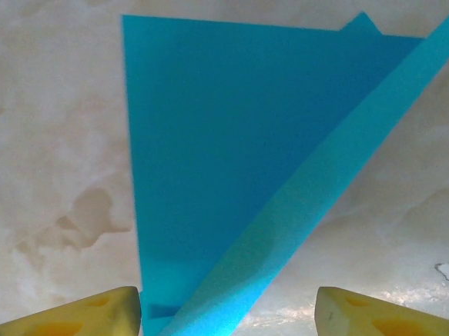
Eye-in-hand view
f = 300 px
[request] fingers -> the plane at (211, 154): lateral, vertical, depth?
[reply] left 0.006 meters, then up 0.033 meters, then forward 0.044 meters
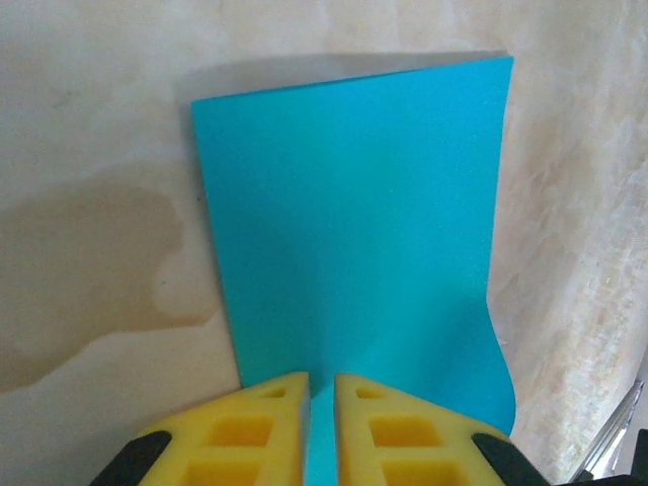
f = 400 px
[request] fingers -> the faint darker stain at (92, 273): lateral, vertical, depth?
[reply] left 0.033 meters, then up 0.043 meters, then back 0.020 meters
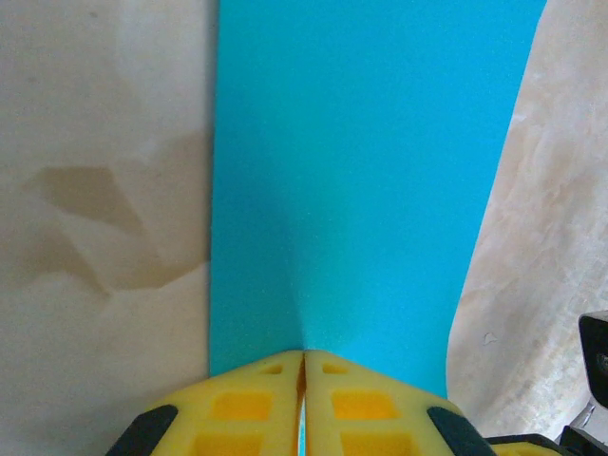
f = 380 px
[request] fingers -> the paper at (370, 171): lateral, vertical, depth?
[reply] right 0.016 meters, then up 0.047 meters, then forward 0.012 meters
